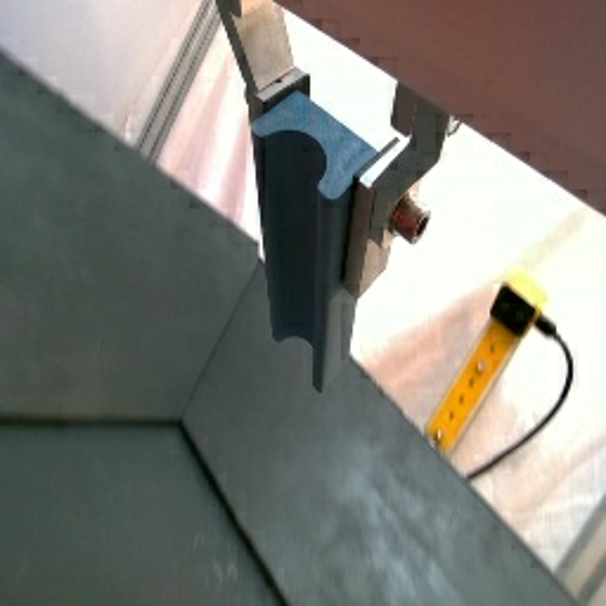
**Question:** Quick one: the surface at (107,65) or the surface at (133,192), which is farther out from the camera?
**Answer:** The surface at (107,65) sits farther back.

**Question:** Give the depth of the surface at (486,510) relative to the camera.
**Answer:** It's 37.0 centimeters away.

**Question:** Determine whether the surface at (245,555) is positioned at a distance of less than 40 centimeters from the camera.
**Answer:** Yes.

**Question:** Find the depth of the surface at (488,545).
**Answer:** Maybe 35.1 centimeters.

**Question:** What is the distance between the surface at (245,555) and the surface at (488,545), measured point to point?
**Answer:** They're about 23.1 centimeters apart.

